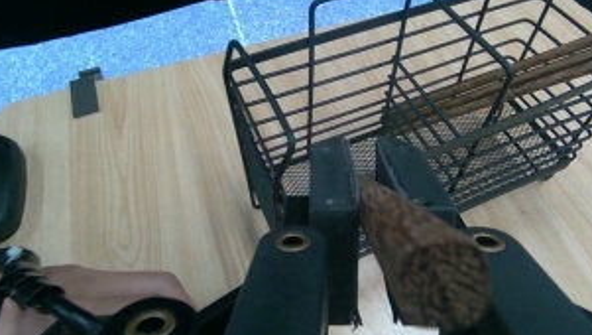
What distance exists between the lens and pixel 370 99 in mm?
358

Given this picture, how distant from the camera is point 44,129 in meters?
0.36

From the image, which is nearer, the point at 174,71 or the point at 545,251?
the point at 545,251

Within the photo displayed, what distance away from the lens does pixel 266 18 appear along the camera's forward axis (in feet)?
4.72

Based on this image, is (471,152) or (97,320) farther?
(471,152)

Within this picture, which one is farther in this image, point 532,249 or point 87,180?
point 87,180

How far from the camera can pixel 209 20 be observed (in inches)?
56.98

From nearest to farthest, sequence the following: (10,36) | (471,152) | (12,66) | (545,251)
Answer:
(471,152) → (545,251) → (10,36) → (12,66)

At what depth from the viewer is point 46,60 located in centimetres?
136.8

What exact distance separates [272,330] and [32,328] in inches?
5.90

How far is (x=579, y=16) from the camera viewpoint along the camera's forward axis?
1.364ft

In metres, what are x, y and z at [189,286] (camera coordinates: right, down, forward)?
(-0.066, 0.074, 0.276)

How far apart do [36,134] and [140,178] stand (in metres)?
0.10

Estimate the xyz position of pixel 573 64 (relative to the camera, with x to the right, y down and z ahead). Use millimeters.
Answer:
(144, -54, 210)

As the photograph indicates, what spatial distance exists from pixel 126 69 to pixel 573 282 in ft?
4.34

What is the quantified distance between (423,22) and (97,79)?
0.32 meters

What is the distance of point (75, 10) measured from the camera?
111.7 cm

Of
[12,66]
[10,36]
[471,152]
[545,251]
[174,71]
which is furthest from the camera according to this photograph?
[12,66]

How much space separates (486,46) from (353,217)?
4.87 inches

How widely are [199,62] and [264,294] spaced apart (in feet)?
1.20

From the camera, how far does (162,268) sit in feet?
0.93

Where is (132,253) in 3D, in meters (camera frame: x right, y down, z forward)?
(-0.106, 0.056, 0.291)

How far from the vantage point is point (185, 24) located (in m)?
1.44
